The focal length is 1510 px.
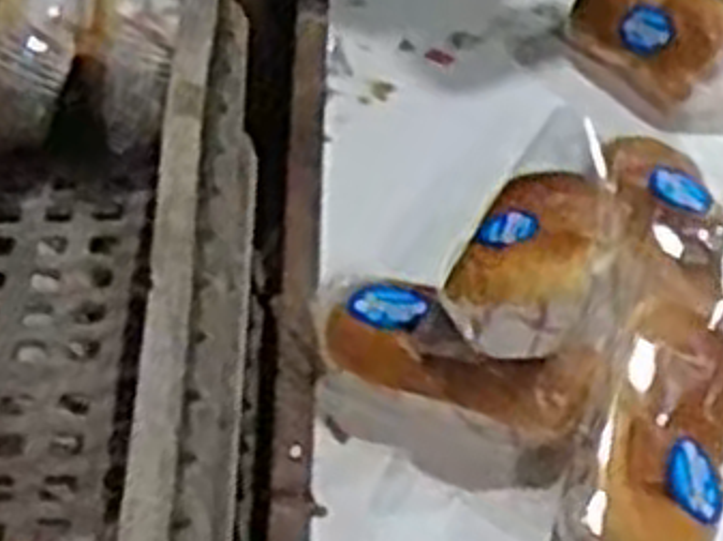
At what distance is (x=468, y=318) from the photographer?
0.69 m

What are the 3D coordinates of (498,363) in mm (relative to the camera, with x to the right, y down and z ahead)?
(65, 44, 709)

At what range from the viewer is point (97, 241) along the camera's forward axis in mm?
682

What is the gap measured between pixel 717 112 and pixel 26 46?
1.452ft

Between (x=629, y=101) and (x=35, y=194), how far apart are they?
1.371 ft

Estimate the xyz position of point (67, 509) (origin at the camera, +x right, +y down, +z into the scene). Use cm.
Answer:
(-10.7, 8.8, 56.1)

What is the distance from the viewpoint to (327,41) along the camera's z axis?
1.01 meters

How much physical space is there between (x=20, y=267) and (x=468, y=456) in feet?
0.74

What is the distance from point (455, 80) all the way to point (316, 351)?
291mm

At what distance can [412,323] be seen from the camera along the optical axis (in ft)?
2.42

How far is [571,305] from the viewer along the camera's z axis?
2.269 feet

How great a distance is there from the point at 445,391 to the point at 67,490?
21.5 centimetres

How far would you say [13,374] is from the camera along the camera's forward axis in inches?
24.40

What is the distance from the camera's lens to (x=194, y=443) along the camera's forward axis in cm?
56.5

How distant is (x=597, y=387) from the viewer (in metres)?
0.70

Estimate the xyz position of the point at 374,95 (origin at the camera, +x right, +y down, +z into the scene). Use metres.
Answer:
(0.009, -0.112, 0.971)

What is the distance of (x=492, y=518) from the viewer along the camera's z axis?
70.2 centimetres

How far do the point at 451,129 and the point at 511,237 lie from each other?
25.1 centimetres
